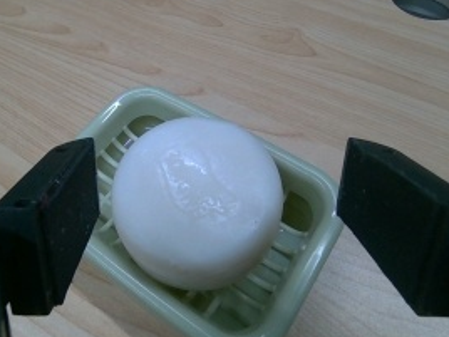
depth reading for the round white soap bar at 198,191 - 5 inches
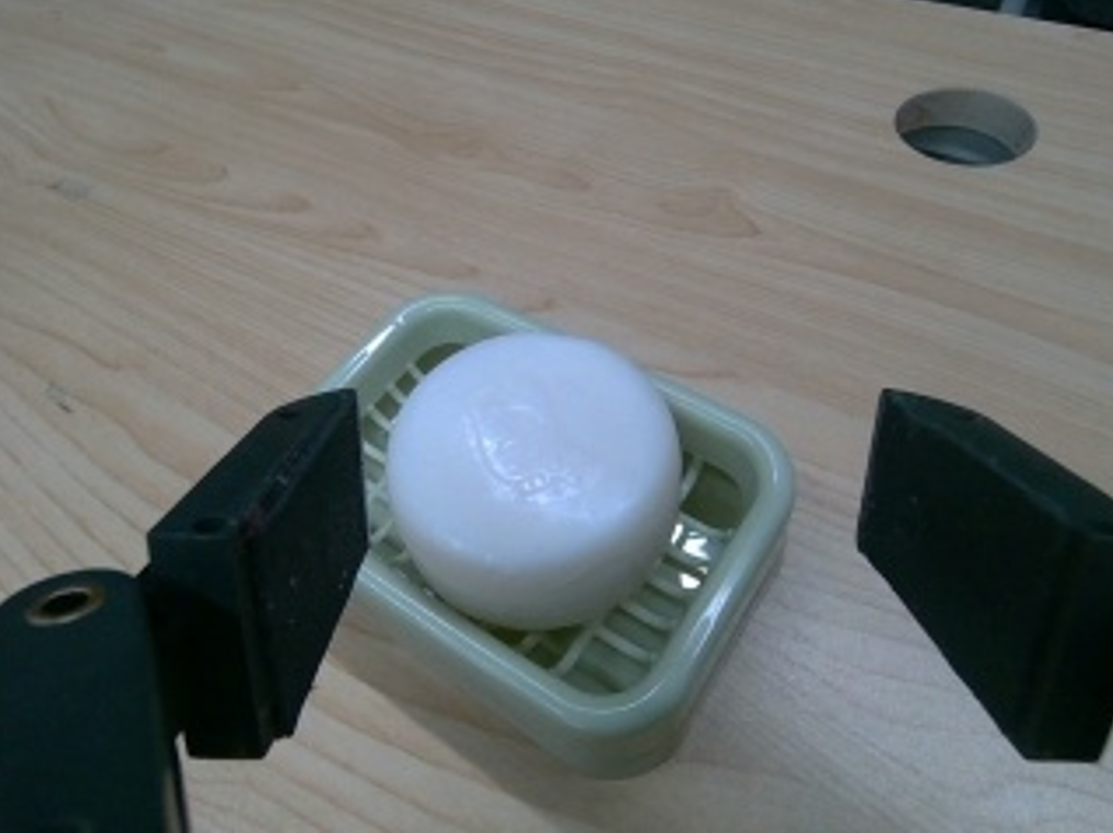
depth reading for the round white soap bar at 533,453 - 6 inches
